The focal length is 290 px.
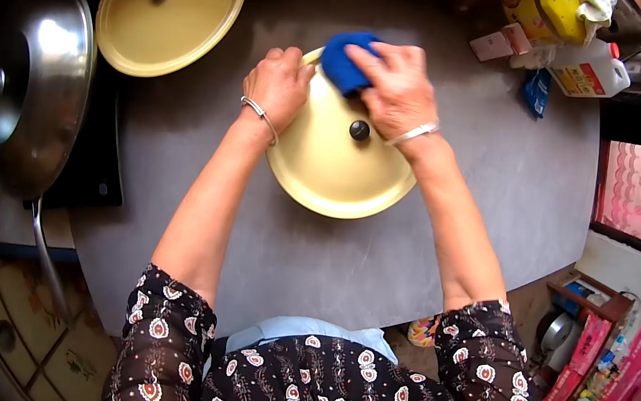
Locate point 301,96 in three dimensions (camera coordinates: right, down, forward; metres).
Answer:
(-0.022, -0.117, 0.310)

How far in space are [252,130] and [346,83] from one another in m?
0.12

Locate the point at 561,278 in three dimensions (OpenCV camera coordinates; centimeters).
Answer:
(215.9, 74.1, 186.3)

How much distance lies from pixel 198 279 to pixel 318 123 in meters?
0.23

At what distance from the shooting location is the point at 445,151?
0.29m

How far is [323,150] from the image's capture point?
35.7 centimetres

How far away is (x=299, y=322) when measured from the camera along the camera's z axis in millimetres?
459

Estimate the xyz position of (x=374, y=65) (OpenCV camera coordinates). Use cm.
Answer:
(5.8, -14.6, 28.6)

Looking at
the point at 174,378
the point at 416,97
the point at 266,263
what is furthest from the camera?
the point at 266,263

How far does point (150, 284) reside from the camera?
0.759ft

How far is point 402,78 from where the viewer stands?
277 mm

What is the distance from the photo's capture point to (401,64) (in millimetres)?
282

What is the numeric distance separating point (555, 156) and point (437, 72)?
0.43 metres

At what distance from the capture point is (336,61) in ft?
1.03

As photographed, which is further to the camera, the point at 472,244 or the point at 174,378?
the point at 472,244

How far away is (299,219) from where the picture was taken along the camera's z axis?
509 millimetres

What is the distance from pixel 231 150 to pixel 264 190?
206 mm

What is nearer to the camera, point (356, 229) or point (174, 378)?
point (174, 378)

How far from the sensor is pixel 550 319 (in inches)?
76.10

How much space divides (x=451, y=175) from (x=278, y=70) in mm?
221

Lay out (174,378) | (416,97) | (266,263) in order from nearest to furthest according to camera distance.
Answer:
(174,378) < (416,97) < (266,263)

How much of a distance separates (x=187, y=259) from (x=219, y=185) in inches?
3.14

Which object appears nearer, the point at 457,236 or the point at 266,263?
the point at 457,236
